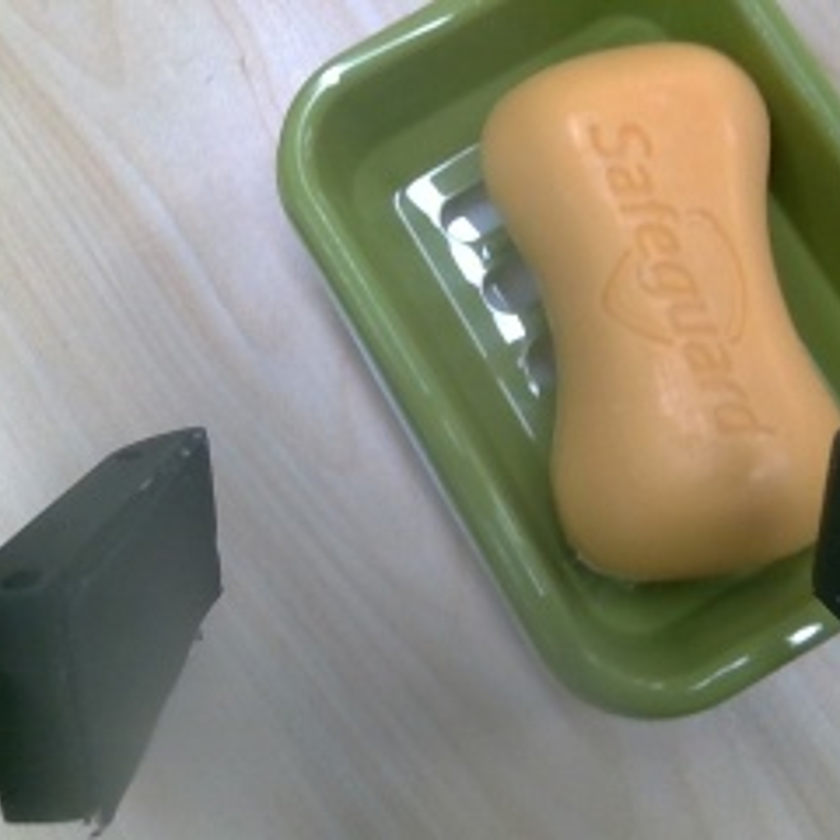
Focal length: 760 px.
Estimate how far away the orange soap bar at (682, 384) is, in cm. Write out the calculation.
Actual span ≈ 9.0 cm
Opposite edges: (609, 52), (723, 571)
Span in pixels = √((723 - 609)² + (571 - 52)²) = 531 px
Depth = focal length × actual span / span in pixels = 760 × 9.0 / 531 = 12.9 cm
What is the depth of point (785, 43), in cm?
13.3
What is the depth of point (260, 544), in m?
0.163
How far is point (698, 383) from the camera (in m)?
0.119
